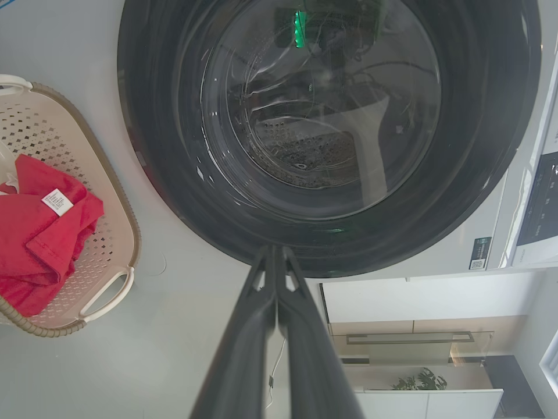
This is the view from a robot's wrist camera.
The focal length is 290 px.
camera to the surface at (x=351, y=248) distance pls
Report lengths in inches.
roughly 14.6 in
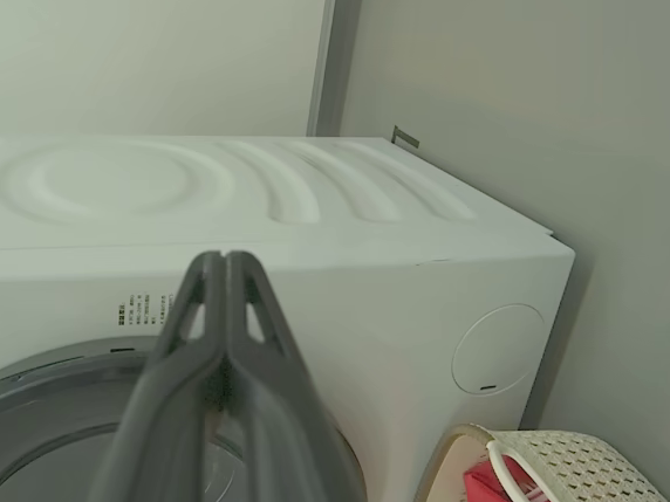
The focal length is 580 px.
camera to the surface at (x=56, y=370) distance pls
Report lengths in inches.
roughly 16.0 in
